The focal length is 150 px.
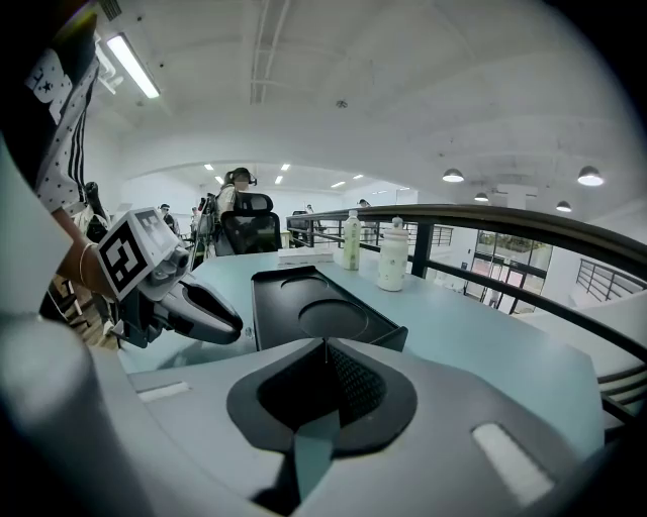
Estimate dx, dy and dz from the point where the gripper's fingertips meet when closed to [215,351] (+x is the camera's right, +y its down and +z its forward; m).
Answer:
(-0.153, 0.080, 0.073)

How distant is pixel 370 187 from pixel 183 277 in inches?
236.75

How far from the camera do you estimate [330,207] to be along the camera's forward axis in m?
5.116

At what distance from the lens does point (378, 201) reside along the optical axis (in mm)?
5309

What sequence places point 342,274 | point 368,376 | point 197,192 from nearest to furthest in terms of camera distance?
1. point 368,376
2. point 342,274
3. point 197,192

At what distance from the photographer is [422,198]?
429.4 centimetres

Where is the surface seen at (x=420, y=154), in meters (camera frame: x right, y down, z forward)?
(2.590, -2.900, 3.216)

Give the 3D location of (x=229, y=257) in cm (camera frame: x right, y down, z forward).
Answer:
(-52.8, -2.5, 78.2)

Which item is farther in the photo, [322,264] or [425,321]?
[322,264]

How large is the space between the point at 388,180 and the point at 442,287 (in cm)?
410.0

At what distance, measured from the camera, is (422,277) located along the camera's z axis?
22.87 inches

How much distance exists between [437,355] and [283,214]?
16.999ft

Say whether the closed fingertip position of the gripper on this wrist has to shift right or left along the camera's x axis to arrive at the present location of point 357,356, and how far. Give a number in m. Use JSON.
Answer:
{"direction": "right", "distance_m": 0.026}

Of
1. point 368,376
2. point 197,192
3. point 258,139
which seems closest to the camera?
point 368,376

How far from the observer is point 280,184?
4.460 m

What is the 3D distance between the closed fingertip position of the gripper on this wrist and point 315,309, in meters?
0.087

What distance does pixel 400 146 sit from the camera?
3.042 metres

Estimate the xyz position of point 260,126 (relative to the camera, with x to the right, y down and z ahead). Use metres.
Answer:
(-1.215, -2.602, 2.228)

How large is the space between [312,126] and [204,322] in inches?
144.01

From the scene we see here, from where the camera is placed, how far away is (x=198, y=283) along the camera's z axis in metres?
0.182

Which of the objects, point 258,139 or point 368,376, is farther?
point 258,139

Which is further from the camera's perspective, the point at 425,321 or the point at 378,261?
the point at 378,261

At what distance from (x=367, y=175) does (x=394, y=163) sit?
850mm

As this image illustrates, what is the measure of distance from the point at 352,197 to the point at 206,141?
178.73 inches

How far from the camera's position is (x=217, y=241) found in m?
0.932

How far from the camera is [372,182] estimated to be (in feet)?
16.658

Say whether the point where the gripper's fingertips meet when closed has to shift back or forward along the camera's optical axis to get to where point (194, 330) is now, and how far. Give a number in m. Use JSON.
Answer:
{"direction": "forward", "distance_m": 0.022}
